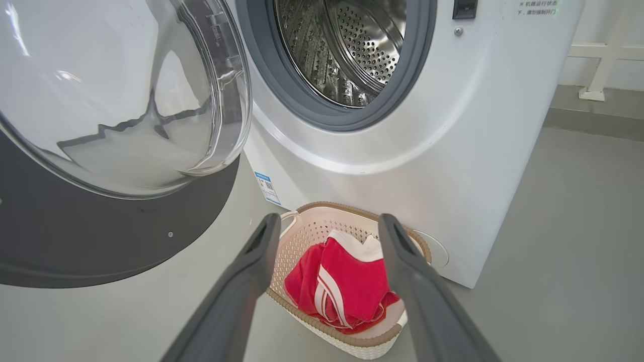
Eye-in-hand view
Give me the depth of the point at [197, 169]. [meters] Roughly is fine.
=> That's 0.29 m.
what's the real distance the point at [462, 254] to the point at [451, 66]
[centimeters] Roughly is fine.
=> Estimated: 30 cm.
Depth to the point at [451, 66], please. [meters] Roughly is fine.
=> 0.27 m from the camera.
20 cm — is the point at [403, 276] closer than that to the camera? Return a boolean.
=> True
